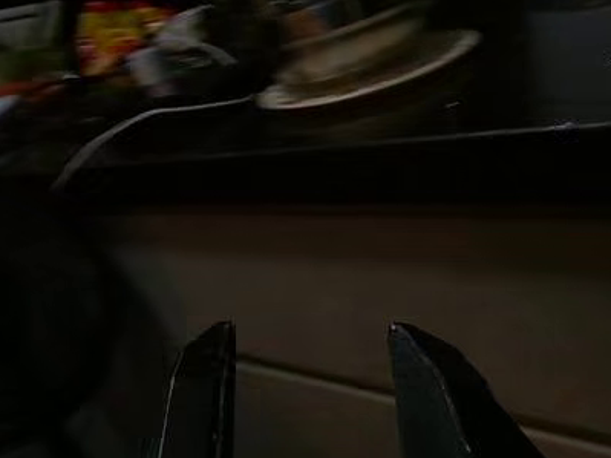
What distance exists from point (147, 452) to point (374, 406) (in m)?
0.505

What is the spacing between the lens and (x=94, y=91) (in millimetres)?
897

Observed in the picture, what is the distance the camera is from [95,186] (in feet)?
2.041

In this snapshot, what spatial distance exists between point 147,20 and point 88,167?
0.537 m

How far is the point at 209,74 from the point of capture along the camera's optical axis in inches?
25.90

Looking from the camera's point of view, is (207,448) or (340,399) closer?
(207,448)

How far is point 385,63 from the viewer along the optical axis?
51.6 centimetres

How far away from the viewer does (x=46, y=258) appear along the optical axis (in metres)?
0.683

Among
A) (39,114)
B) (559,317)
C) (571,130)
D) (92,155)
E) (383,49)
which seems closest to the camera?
(571,130)

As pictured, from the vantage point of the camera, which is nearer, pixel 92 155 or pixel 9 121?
pixel 92 155

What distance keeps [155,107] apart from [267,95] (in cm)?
14.8

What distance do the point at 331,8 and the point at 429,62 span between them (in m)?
0.087

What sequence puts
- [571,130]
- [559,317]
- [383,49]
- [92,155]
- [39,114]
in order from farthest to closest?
1. [39,114]
2. [92,155]
3. [383,49]
4. [559,317]
5. [571,130]

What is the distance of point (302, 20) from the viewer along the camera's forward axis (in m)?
0.494

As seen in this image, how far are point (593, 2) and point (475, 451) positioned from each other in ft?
1.823

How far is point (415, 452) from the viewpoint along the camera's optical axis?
9.3 centimetres

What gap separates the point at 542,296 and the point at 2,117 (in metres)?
0.993

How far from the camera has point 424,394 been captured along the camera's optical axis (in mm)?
92

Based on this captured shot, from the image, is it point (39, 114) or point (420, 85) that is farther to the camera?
point (39, 114)

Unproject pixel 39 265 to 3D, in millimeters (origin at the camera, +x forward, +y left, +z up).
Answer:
(683, 301, -41)

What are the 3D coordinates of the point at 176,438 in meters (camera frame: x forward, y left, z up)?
(0.074, 0.016, -0.026)

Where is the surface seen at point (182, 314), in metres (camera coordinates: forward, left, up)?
(0.685, 0.136, -0.095)

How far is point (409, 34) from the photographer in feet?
1.706
